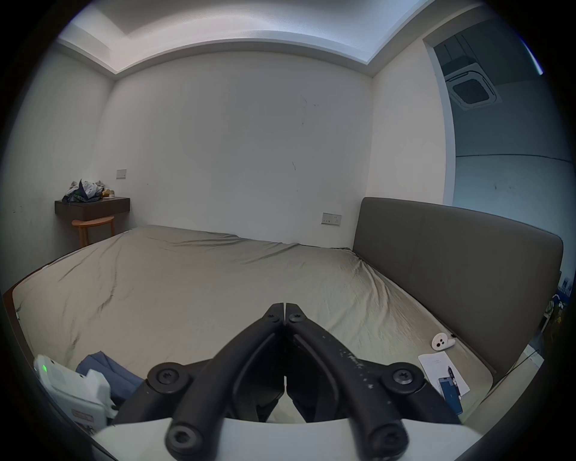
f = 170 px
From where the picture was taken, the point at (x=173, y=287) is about 56 centimetres away.
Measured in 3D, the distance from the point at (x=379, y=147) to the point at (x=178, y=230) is 188 centimetres.
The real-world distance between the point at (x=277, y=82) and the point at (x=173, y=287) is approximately 170 centimetres.
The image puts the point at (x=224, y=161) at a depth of 127 centimetres.
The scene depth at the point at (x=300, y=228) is 145 centimetres.
